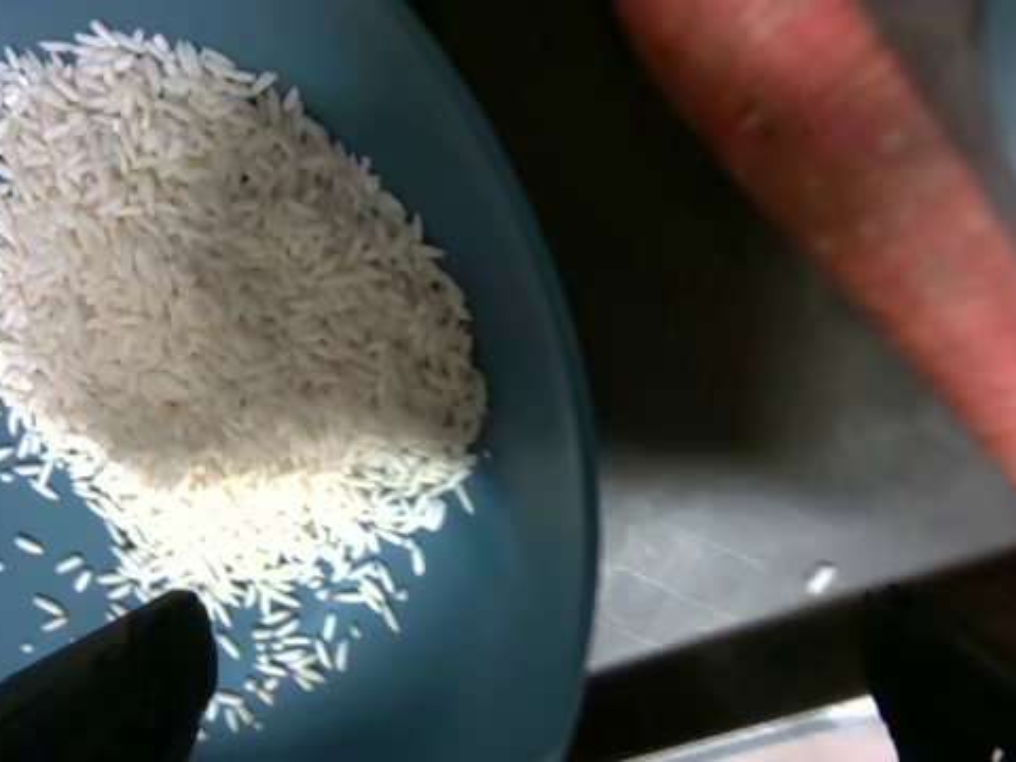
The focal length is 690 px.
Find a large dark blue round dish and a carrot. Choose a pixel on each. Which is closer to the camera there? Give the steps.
Large dark blue round dish: pixel (458, 688), depth ≈ 13.0 cm
Carrot: pixel (777, 73), depth ≈ 9.5 cm
Comparison: 9.5 < 13.0
Closer to the camera: carrot
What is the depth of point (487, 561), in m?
0.129
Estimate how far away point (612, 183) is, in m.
0.125
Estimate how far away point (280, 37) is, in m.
0.116
